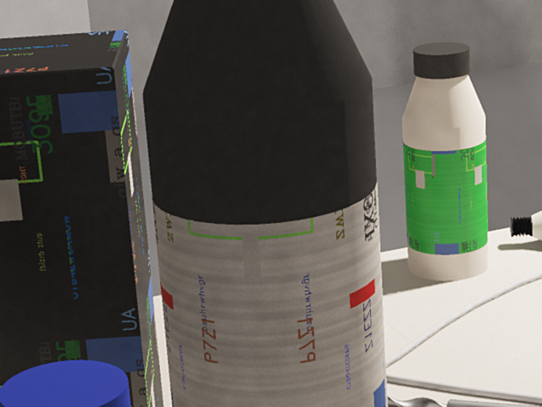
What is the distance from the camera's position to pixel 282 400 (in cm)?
50.2

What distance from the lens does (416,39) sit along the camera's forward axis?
13.291 ft

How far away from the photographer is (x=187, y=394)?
51.8 centimetres

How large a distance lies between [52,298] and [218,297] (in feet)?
0.423

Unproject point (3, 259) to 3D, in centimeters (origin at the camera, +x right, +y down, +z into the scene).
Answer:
(-10.4, 2.2, 59.8)

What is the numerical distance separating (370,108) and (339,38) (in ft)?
0.088

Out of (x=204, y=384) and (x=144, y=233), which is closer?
(x=204, y=384)

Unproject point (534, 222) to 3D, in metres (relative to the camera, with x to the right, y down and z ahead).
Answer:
(0.149, 0.011, 0.867)

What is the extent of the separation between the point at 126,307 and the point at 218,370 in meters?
0.109

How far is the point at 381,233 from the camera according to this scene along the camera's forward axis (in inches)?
117.13

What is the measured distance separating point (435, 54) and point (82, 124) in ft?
0.905

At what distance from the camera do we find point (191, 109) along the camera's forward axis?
478mm

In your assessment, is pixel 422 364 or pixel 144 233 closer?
pixel 144 233

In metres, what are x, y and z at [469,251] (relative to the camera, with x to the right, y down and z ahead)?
(0.107, 0.026, 0.830)

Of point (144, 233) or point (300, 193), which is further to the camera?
point (144, 233)

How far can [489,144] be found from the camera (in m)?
3.496

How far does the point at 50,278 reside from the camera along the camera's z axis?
60.1 centimetres

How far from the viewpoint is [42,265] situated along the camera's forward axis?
1.965 ft

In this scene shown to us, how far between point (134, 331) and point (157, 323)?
7.70 inches

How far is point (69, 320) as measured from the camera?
0.606 m

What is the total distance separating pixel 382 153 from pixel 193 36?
9.892 feet

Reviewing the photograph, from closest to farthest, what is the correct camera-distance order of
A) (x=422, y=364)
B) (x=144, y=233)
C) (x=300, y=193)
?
1. (x=300, y=193)
2. (x=144, y=233)
3. (x=422, y=364)

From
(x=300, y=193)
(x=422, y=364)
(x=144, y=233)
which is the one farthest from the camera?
(x=422, y=364)
